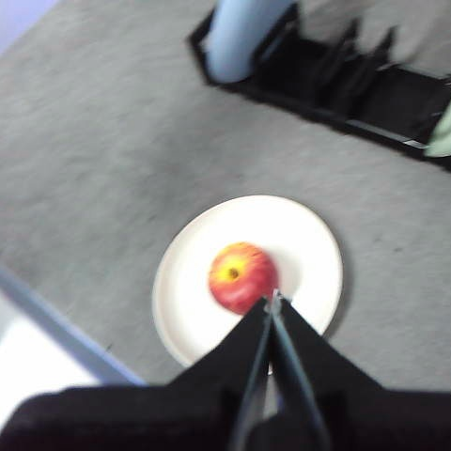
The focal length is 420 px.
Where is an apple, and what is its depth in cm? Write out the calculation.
Location: (243, 274)
Opposite edges: (212, 293), (271, 258)
Size in the image = √((271 - 212)² + (293 - 258)²) = 69 px
True size ≈ 6.7 cm
Distance from the camera = focal length × true size / size in the image = 420 × 6.7 / 69 = 40.8 cm
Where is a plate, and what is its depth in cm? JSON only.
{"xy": [193, 323], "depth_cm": 45.9}
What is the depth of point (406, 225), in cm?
46.9
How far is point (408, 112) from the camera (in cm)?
52.8
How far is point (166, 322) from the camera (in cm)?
45.3
